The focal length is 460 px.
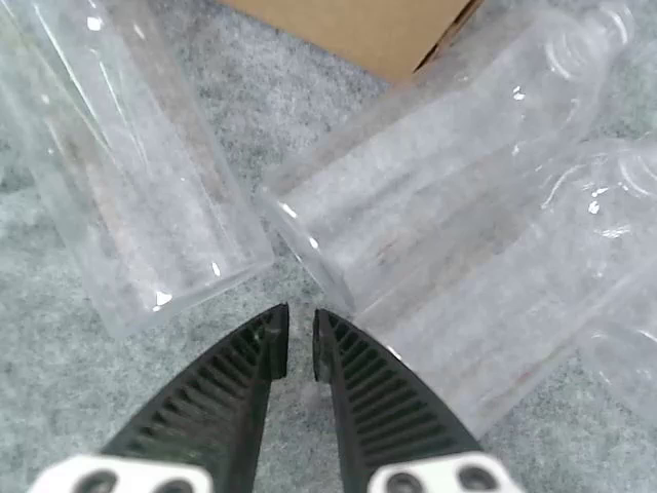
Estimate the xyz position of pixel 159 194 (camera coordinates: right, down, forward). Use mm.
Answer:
(-51, -15, 133)

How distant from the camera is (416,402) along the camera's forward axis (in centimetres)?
9.4

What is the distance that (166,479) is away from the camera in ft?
0.235

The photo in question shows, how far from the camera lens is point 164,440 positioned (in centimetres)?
8.4

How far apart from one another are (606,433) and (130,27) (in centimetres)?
19.2

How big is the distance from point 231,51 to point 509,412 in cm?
13.9

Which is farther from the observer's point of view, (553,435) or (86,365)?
(553,435)

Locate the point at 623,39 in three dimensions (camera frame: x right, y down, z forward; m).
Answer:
(0.097, -0.070, 0.156)

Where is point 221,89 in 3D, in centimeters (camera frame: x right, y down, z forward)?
(-3.5, -4.7, 13.9)

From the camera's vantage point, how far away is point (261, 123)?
0.139 meters

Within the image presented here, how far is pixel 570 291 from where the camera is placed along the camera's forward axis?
5.83 inches

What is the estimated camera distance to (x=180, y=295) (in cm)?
13.0

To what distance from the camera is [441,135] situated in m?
0.136

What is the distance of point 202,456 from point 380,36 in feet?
0.357

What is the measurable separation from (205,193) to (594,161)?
123mm

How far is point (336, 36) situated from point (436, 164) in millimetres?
46

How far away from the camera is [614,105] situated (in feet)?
0.508

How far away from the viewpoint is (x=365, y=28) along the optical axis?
12.4 centimetres

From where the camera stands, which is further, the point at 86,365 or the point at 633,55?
the point at 633,55

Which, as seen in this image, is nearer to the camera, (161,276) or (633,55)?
(161,276)

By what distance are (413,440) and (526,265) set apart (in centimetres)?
8.2
